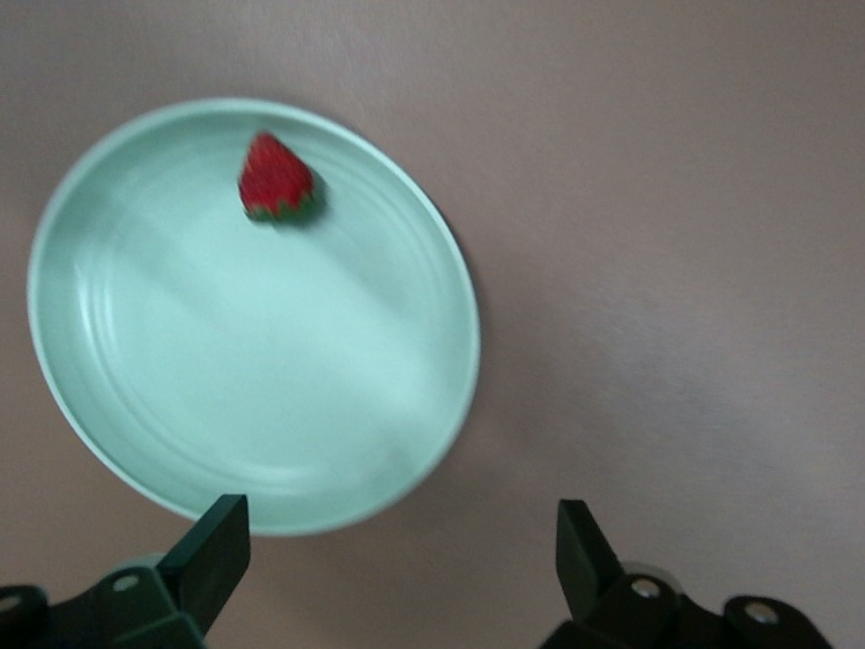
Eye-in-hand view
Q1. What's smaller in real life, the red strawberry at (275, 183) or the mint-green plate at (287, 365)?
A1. the red strawberry

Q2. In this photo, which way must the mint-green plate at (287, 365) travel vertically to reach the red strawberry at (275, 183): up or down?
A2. up

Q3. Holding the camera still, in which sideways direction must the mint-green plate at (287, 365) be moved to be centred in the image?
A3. right

